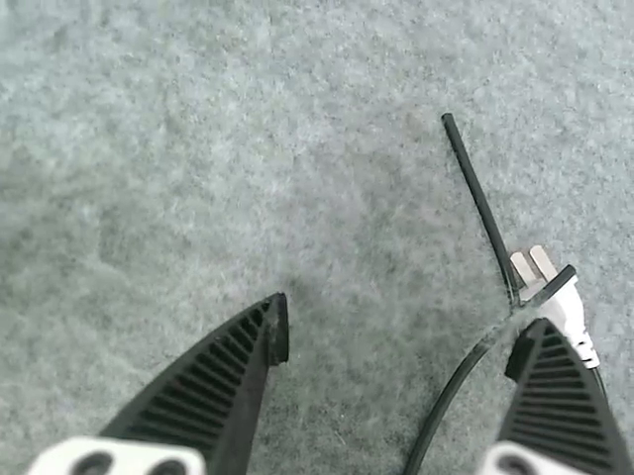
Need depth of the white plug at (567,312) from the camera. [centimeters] Approximately 18.5cm.
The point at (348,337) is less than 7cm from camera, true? no
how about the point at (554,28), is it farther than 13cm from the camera yes
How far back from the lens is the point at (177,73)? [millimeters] Roughly 167mm from the viewpoint.
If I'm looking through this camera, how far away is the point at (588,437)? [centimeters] That's 8.1cm.
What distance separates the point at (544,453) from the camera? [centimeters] Looks like 7.9cm.
